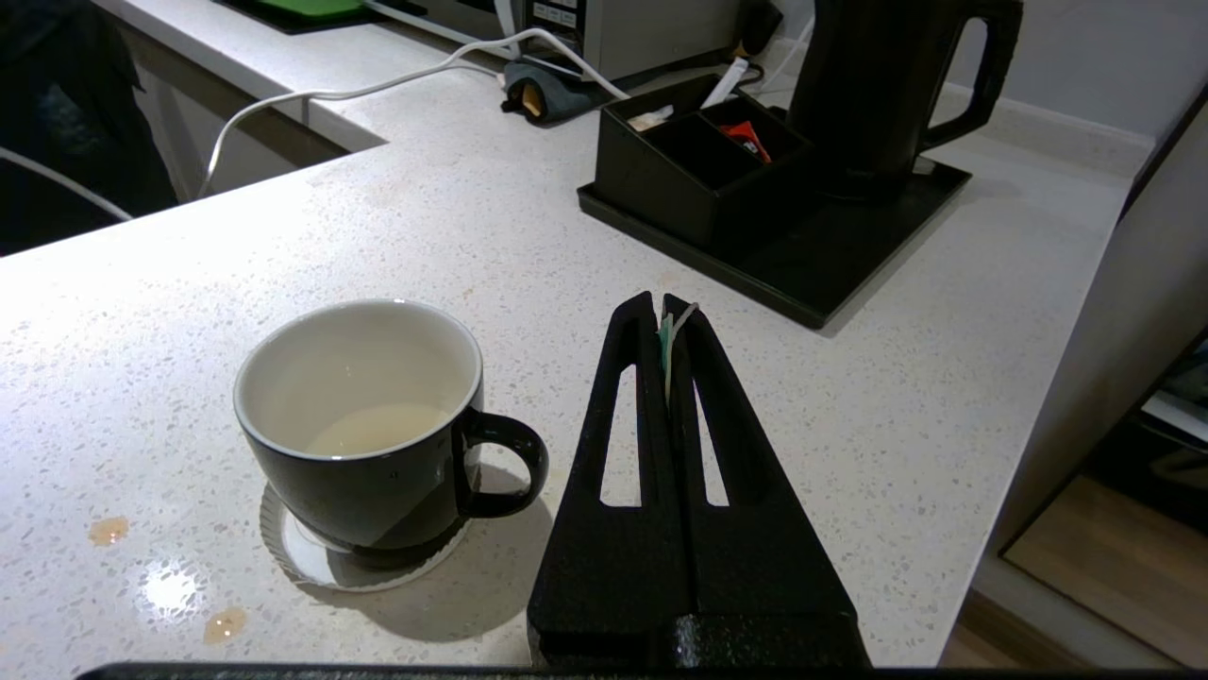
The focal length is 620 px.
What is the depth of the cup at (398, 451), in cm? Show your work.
Actual size: about 11.1 cm
Opposite edges: (307, 314), (454, 535)
Apparent size = sqrt((454 - 307)^2 + (535 - 314)^2) = 265 px
Distance from the camera = focal length * actual size / apparent size = 620 * 11.1 / 265 = 26.0 cm
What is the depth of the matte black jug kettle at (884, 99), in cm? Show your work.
Actual size: about 18.3 cm
Opposite edges: (793, 99), (997, 99)
Apparent size = 997 - 793 = 204 px
Distance from the camera = focal length * actual size / apparent size = 620 * 18.3 / 204 = 55.6 cm
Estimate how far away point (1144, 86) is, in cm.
72.0
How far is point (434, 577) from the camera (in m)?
0.274
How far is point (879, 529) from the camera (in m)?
0.315
